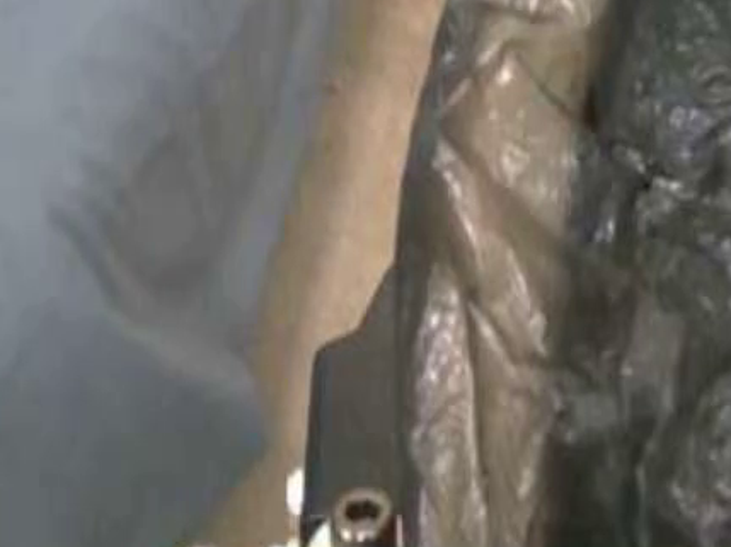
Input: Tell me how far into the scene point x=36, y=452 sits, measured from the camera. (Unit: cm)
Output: The z-distance from the camera to point x=36, y=452 is 35 cm.
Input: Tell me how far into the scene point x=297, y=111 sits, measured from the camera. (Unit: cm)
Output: The z-distance from the camera to point x=297, y=111 is 66 cm.
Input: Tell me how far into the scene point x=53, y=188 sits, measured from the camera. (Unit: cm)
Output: The z-distance from the camera to point x=53, y=188 is 36 cm.
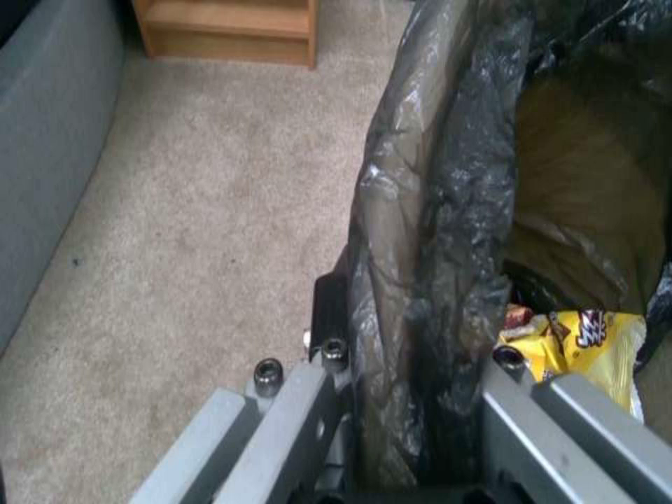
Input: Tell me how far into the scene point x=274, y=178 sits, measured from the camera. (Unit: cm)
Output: The z-distance from the camera to point x=274, y=178 is 66 cm.
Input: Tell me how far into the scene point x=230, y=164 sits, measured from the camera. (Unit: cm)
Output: The z-distance from the camera to point x=230, y=164 is 67 cm.
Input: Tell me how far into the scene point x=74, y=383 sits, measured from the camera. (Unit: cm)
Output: The z-distance from the camera to point x=74, y=383 is 48 cm.
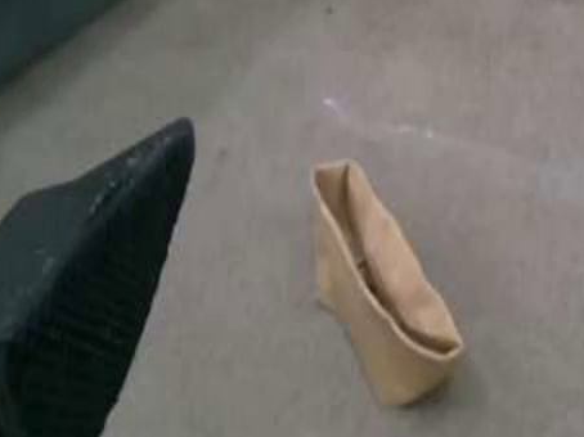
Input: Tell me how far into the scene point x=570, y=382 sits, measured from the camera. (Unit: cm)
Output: The z-distance from the camera to point x=570, y=382 is 51 cm.
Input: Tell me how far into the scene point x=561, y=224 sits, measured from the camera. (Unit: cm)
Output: The z-distance from the camera to point x=561, y=224 is 62 cm.
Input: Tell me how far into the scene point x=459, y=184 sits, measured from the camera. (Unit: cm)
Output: The z-distance from the camera to point x=459, y=184 is 68 cm.
